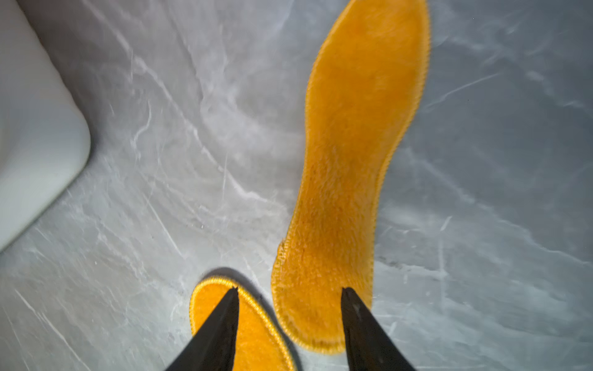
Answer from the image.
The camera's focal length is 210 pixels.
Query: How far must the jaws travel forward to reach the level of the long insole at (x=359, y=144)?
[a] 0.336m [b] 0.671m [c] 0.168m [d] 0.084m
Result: [d]
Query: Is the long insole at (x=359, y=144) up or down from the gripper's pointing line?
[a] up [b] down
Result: [a]
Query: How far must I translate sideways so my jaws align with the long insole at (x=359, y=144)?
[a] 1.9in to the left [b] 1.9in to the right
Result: [b]
